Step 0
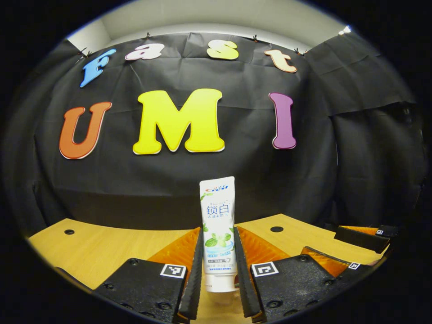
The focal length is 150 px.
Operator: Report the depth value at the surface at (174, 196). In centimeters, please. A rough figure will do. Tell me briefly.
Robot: Its depth is about 50 cm.
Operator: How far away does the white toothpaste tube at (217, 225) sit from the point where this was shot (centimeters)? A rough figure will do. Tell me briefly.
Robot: About 12 cm from the camera.
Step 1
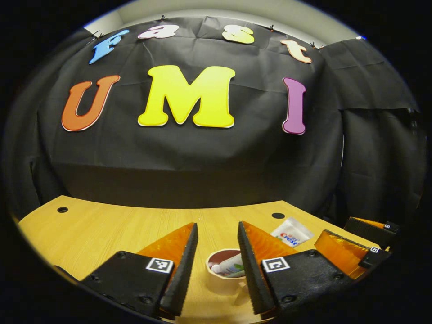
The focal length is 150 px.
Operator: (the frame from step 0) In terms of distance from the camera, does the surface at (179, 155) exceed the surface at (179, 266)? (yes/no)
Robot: yes
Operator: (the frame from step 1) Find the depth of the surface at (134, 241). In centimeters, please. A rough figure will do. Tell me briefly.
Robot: Estimated at 27 cm.
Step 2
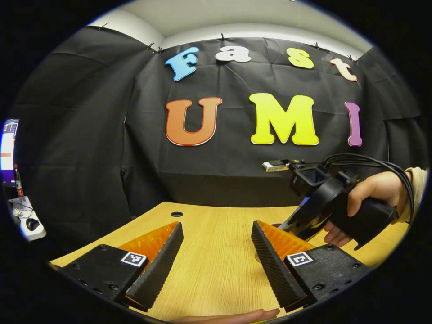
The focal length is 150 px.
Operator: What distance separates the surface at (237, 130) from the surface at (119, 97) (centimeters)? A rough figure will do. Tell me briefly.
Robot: Around 65 cm.
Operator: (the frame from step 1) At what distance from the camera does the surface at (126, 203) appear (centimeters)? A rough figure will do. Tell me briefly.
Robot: 45 cm or so.
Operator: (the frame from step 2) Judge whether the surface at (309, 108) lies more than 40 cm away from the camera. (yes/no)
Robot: yes
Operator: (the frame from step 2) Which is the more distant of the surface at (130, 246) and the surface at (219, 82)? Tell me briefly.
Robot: I think the surface at (219, 82).
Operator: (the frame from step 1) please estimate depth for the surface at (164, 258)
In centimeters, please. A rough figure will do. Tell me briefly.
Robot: The depth is 7 cm.
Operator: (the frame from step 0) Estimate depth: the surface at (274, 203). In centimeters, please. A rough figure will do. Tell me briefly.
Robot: That's 58 cm.
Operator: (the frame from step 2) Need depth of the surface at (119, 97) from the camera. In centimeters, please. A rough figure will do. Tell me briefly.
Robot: Its depth is about 55 cm.
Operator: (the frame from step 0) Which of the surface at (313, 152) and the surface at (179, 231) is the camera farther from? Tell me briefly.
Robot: Farther: the surface at (313, 152)
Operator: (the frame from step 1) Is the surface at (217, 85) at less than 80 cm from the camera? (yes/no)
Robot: yes
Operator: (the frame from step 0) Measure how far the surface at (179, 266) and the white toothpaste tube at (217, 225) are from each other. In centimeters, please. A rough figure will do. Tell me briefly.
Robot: I'd say 6 cm.
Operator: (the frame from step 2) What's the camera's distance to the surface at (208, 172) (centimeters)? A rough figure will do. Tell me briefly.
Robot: Maybe 65 cm.
